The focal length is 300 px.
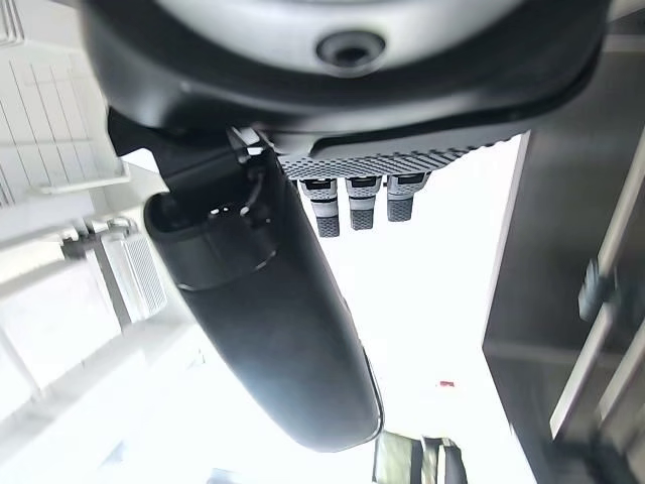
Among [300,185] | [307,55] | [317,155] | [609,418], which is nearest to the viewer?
[307,55]

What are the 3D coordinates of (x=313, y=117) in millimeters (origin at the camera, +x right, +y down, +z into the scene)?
(-1, -22, 49)

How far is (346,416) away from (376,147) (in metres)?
0.073

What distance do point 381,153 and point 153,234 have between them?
1.93 inches

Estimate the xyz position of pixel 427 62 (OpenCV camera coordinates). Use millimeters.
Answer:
(15, -28, 44)

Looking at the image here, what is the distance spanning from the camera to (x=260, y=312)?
0.066 meters

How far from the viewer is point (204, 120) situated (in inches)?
1.95

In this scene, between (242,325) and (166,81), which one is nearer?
(166,81)

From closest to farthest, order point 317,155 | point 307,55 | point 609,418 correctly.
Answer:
point 307,55 < point 317,155 < point 609,418

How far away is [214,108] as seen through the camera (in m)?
0.047

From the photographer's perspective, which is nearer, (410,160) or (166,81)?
(166,81)

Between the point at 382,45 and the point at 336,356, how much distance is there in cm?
6.3

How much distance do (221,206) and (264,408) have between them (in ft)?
0.201

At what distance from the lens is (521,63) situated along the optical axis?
4.5 cm

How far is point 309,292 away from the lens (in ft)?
0.216

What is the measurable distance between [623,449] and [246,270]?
25.8 cm

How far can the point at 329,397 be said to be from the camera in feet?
0.271

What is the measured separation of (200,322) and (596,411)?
0.259 m

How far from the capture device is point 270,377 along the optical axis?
0.077 meters

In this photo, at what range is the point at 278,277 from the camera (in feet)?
0.206

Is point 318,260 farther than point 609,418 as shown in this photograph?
No

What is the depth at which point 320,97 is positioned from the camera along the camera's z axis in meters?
0.047

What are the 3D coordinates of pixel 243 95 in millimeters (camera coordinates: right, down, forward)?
(-11, -23, 45)
